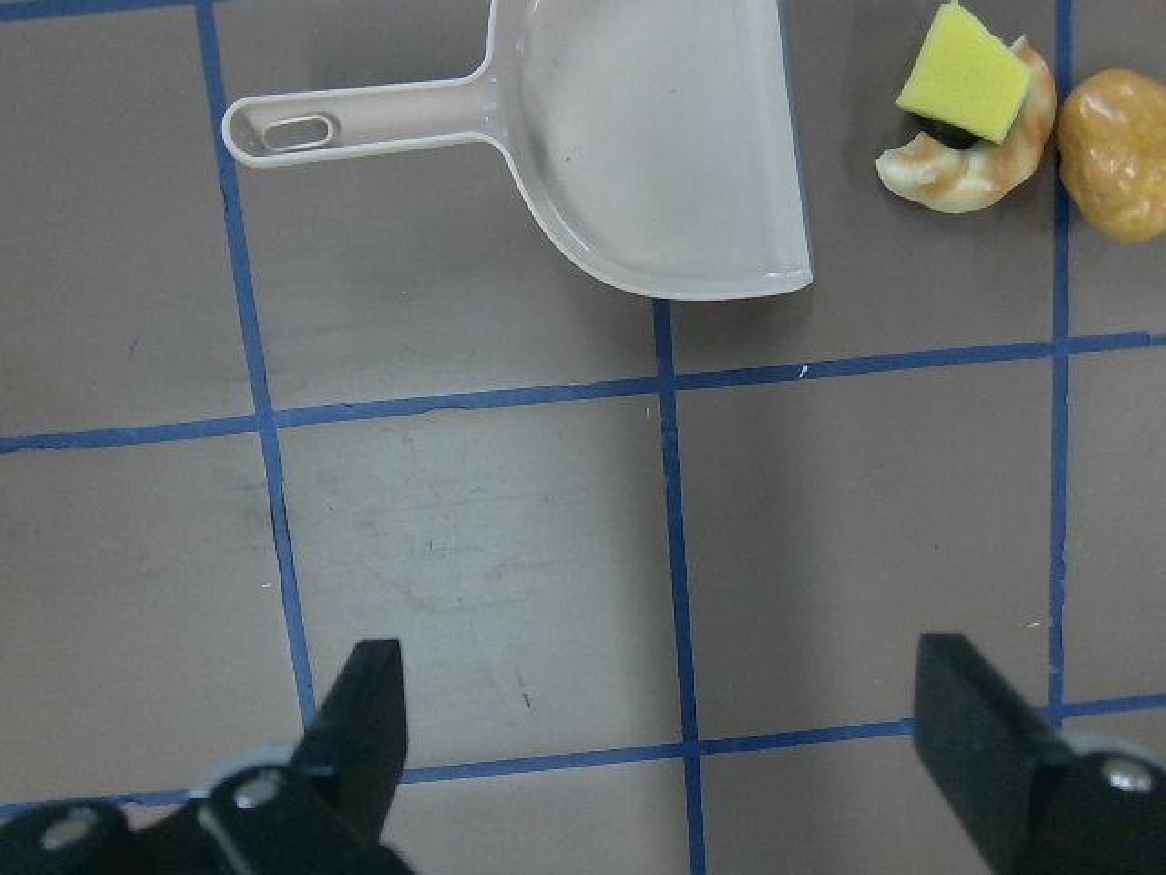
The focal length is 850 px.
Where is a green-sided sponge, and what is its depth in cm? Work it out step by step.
Pixel: (970, 82)
Edge pixels: (920, 50), (1024, 97)
Size in pixels = sqrt((1024 - 920)**2 + (97 - 50)**2) = 114 px
Actual size ~ 6.1 cm
Distance from the camera = focal length * actual size / size in pixels = 850 * 6.1 / 114 = 45.5 cm
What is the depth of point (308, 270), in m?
0.494
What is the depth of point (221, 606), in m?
0.526
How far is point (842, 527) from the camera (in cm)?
53.0
